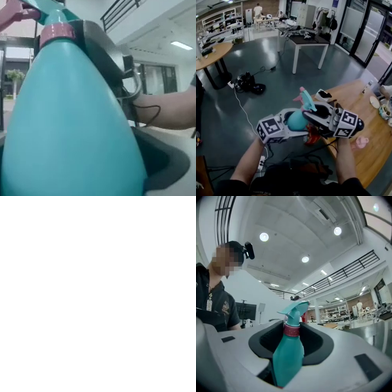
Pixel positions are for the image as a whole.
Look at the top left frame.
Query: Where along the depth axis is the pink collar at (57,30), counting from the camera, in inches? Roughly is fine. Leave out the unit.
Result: 3
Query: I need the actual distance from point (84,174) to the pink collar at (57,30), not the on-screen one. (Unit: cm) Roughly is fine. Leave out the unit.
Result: 10
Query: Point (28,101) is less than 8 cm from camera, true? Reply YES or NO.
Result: YES
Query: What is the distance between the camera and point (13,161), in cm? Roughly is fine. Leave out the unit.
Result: 4
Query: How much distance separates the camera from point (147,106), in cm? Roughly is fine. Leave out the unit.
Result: 29
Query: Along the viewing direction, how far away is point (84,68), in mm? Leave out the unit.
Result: 72
